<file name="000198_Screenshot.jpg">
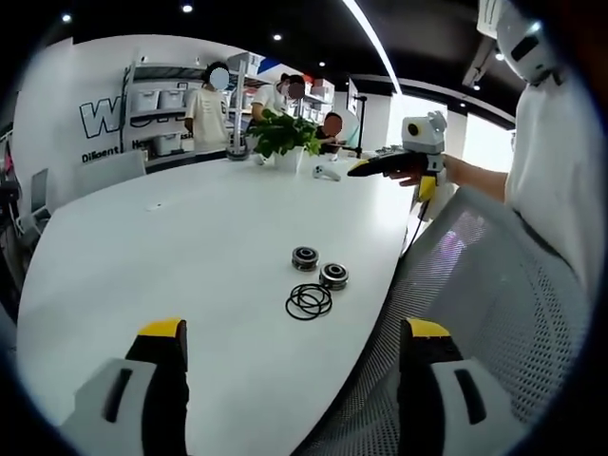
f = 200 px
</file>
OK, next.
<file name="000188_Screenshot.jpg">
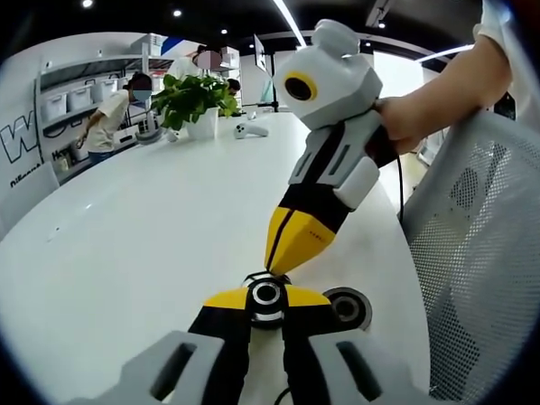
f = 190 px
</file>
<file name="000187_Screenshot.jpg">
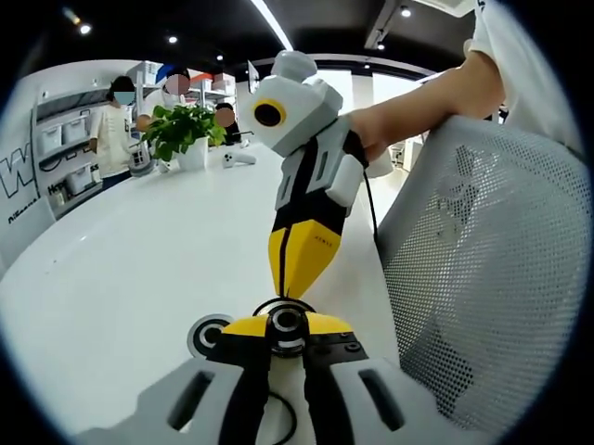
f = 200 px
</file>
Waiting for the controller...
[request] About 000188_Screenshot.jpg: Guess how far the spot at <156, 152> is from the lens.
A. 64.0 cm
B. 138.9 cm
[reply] A
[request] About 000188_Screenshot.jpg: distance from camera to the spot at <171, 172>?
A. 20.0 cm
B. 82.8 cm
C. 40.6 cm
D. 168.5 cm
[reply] C
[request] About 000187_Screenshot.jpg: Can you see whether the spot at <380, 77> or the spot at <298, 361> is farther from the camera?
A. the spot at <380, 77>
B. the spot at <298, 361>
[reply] A
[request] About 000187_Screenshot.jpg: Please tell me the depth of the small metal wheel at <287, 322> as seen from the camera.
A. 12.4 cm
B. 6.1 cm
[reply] A
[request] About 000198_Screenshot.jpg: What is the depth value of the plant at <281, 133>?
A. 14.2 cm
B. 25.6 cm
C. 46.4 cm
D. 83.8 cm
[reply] D
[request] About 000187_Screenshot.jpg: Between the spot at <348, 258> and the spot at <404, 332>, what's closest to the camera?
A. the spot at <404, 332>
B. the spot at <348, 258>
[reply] A
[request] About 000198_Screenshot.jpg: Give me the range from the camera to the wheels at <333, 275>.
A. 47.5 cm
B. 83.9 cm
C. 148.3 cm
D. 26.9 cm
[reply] D
